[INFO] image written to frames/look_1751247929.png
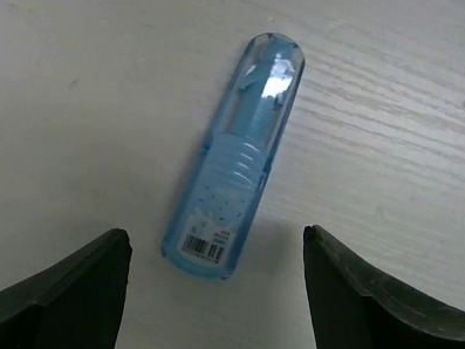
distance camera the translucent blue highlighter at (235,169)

roughly 6 in

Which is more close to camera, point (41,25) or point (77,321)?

point (77,321)

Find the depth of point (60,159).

roughly 6 in

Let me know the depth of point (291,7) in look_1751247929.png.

roughly 6 in

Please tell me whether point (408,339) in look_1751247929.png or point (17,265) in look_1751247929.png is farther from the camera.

point (17,265) in look_1751247929.png

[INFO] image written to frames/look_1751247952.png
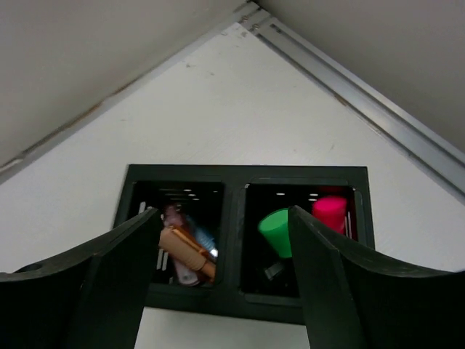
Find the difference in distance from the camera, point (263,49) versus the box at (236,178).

roughly 9 in

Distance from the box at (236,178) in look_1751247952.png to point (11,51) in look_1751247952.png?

roughly 14 in

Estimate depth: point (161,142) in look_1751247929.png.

roughly 6 in

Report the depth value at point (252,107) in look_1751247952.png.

roughly 16 in

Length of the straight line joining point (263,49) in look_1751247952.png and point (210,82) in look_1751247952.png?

roughly 4 in

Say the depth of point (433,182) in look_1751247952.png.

roughly 12 in

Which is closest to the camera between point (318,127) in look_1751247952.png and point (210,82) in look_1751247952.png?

point (318,127) in look_1751247952.png

